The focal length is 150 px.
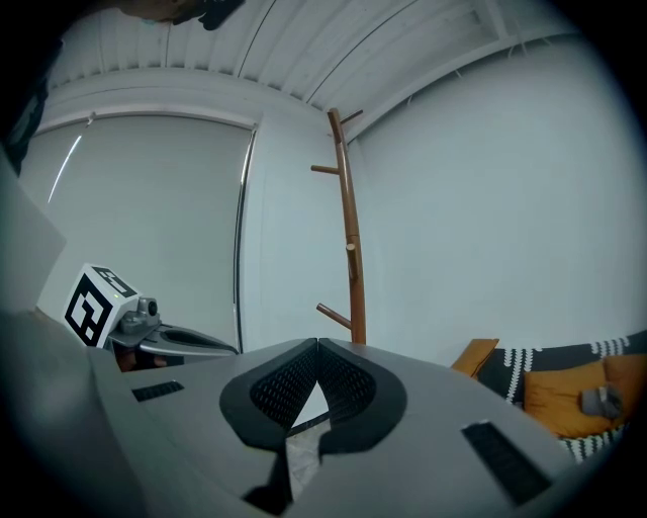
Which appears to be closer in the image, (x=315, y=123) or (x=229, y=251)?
(x=229, y=251)

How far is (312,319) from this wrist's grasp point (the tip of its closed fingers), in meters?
0.919

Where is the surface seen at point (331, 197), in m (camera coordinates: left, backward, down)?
(-0.070, -1.189, -0.513)

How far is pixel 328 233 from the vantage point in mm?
1123

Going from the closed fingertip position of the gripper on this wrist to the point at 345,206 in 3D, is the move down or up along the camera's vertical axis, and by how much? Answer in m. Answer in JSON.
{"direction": "up", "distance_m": 0.182}

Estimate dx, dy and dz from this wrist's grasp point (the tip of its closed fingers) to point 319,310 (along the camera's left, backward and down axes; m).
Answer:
(-0.002, -0.222, 0.056)

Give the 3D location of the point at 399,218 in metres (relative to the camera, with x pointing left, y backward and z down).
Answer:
(-0.594, -1.079, -0.329)

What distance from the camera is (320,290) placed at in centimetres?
102.5

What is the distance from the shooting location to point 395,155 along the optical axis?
1082 millimetres

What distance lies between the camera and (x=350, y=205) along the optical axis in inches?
13.59

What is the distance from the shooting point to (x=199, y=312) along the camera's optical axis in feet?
2.553

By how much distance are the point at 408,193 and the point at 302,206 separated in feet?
2.646

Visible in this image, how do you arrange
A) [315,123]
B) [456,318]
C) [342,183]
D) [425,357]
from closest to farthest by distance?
[342,183]
[456,318]
[425,357]
[315,123]

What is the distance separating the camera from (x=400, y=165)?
41.54 inches

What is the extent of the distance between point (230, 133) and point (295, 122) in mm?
565

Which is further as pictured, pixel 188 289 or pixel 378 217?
pixel 378 217

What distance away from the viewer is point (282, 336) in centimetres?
83.4

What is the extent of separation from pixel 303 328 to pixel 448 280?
96.8 centimetres

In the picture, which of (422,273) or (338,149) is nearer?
(338,149)

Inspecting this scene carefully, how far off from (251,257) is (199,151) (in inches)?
37.66

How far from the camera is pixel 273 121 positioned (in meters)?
0.949

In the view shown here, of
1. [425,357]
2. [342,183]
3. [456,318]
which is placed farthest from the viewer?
[425,357]

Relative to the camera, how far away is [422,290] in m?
0.932

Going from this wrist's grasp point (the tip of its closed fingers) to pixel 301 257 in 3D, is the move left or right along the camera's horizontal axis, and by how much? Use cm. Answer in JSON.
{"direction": "left", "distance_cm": 12.5}

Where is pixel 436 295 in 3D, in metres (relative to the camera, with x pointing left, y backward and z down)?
(-0.746, -0.856, 0.230)

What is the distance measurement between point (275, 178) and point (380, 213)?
0.860 metres

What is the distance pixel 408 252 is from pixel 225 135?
1.716 metres
